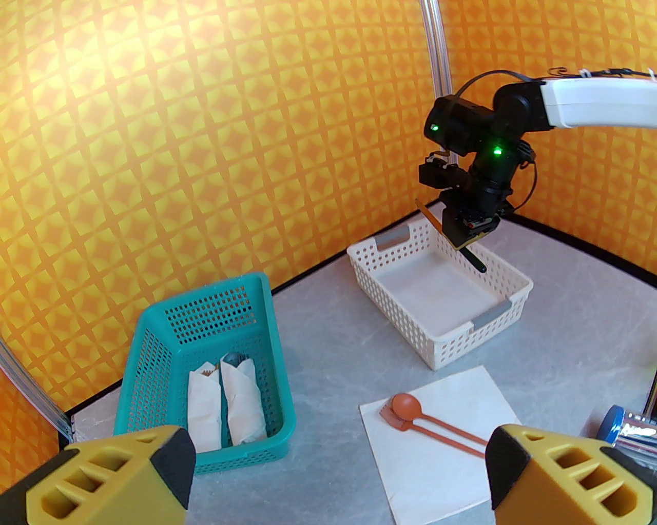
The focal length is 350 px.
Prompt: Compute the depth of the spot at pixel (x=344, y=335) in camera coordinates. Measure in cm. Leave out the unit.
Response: 58.9

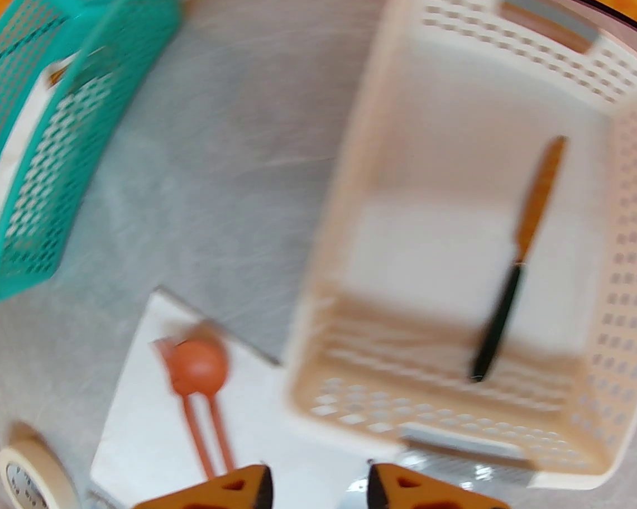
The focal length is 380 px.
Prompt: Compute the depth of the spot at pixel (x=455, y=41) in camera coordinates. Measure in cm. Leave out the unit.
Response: 24.6

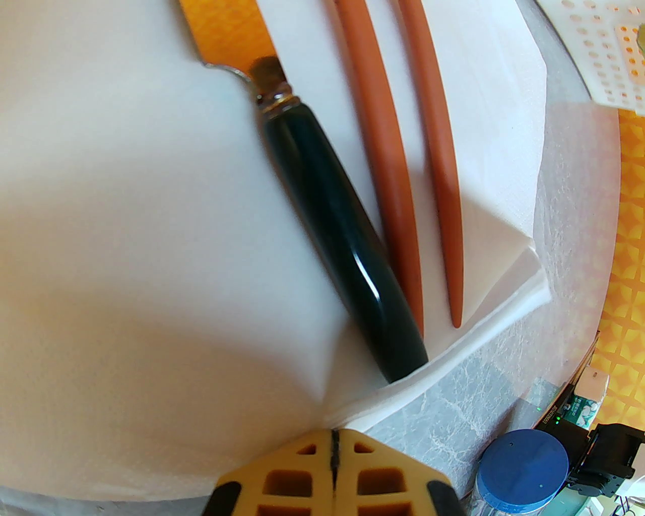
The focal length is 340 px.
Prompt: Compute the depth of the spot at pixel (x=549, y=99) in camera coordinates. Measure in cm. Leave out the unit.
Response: 13.3

